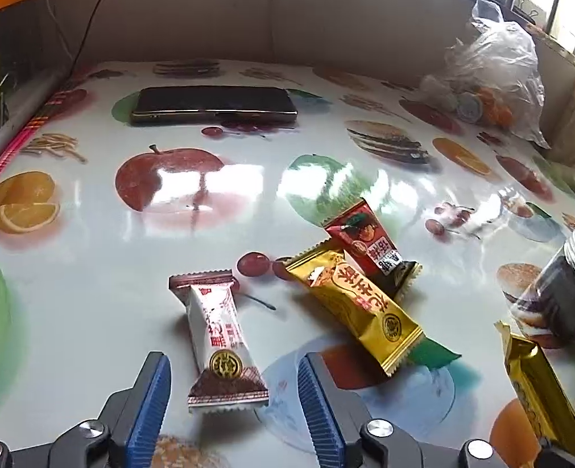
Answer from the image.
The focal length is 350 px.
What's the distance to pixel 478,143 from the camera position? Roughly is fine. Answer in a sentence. Seen from the camera, pixel 478,143 lies at a depth of 0.43 m.
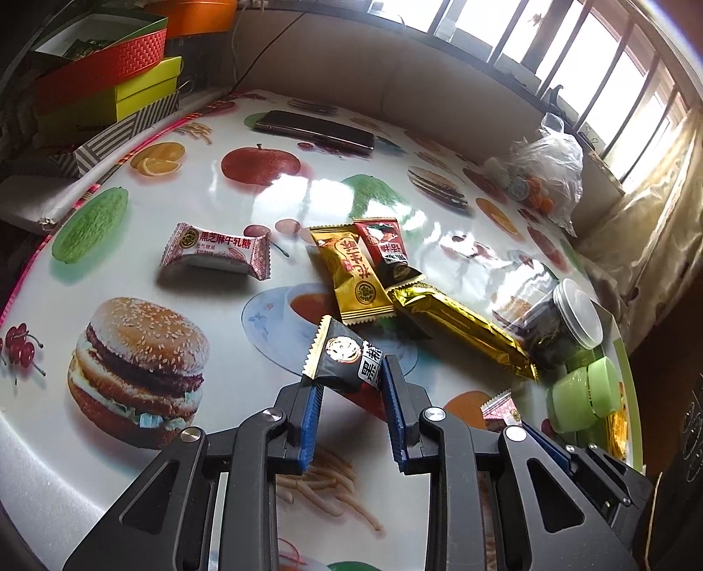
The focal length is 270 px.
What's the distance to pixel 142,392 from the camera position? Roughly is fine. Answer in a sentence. Seen from the camera, pixel 142,392 lies at a depth of 0.10 m.
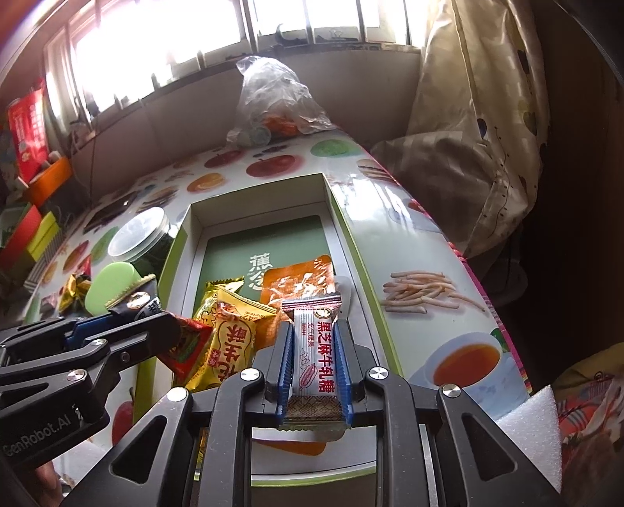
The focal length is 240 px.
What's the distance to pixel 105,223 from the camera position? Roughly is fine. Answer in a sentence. Seen from the camera, pixel 105,223 lies at a depth of 0.36 m.
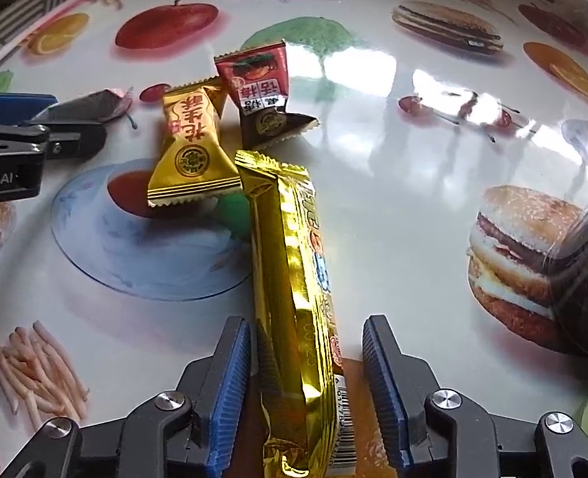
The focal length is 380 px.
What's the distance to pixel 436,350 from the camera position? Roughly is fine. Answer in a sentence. Seen from the camera, pixel 436,350 lies at a depth of 0.13 m.
